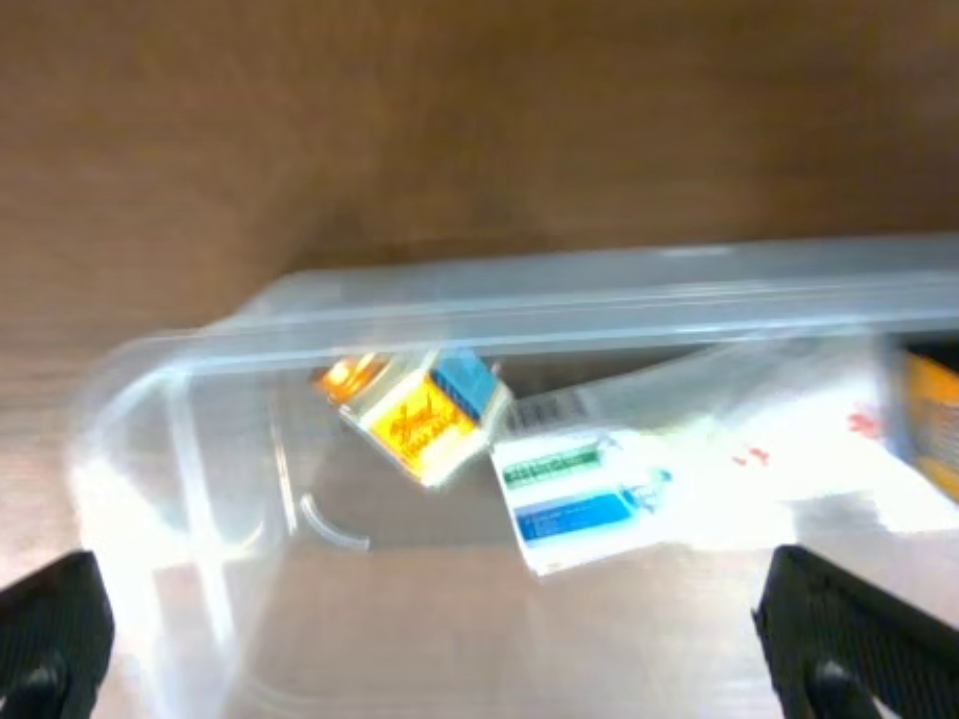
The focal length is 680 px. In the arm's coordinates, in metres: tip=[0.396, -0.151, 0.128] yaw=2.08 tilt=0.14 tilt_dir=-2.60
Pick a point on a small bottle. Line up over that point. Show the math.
Small bottle: pixel (424, 399)
Where the gripper would land: (441, 363)
Error right in the picture ≈ -0.004 m
Error up in the picture ≈ -0.009 m
Picture right, in the arm's axes = (cos(yaw), sin(yaw)) = (cos(2.08), sin(2.08)) = (-0.487, 0.873)
Picture up, in the arm's axes = (-sin(yaw), cos(yaw)) = (-0.873, -0.487)
Move = error right × picture right + error up × picture up = -0.004 × (-0.487, 0.873) + (-0.009) × (-0.873, -0.487) = (0.010, 0.001) m
New position = tip + move = (0.396, -0.151) + (0.010, 0.001) = (0.406, -0.150) m
Length of the move = √(0.010² + 0.001²) = 0.010 m
Already lined up (within 0.02 m)? 0.010 < 0.02, so yes
